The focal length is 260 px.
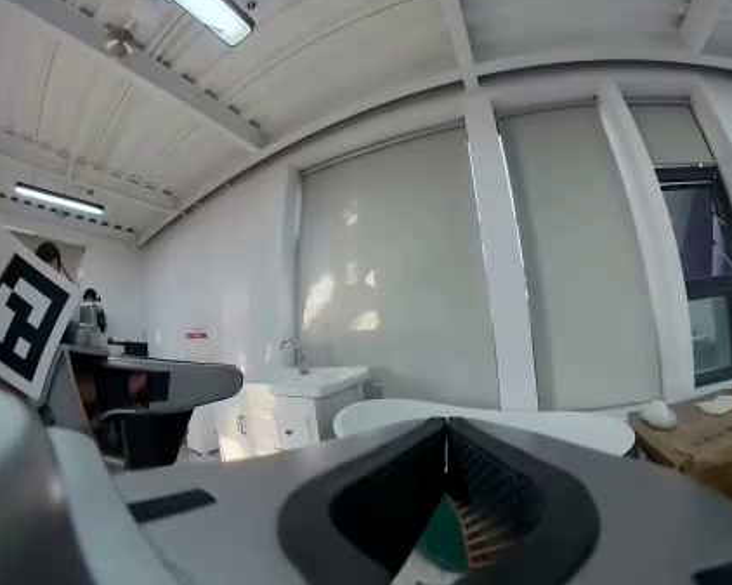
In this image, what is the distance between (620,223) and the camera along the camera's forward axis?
106.3 cm

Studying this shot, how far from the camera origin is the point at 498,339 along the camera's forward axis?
130.1cm

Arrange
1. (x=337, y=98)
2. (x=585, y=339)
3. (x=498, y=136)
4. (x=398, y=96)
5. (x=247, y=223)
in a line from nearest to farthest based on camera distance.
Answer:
(x=585, y=339)
(x=498, y=136)
(x=398, y=96)
(x=337, y=98)
(x=247, y=223)

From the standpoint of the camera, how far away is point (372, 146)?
6.692 ft

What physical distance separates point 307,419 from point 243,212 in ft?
6.920

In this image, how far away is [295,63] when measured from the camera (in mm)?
1584

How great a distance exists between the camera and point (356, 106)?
5.836 feet

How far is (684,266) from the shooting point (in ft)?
2.827

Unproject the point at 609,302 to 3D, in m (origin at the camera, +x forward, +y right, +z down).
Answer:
(1.076, 1.361, 0.069)

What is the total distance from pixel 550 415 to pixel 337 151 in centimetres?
245.1

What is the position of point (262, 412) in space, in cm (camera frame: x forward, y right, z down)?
(145.6, -60.7, 66.4)

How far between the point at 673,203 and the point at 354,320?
2411mm

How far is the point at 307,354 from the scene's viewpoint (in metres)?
2.120

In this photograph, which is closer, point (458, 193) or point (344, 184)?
point (458, 193)

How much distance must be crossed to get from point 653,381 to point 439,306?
1.416 metres

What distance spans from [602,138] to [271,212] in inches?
105.42

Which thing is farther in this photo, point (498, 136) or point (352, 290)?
point (352, 290)

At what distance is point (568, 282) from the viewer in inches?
48.08

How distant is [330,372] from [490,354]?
3.388 feet

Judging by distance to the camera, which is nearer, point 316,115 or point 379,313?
point 379,313

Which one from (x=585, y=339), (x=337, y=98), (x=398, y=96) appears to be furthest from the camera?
(x=337, y=98)

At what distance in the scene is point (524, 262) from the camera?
4.493 feet

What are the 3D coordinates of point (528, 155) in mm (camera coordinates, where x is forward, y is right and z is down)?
(1401, 1033, -941)
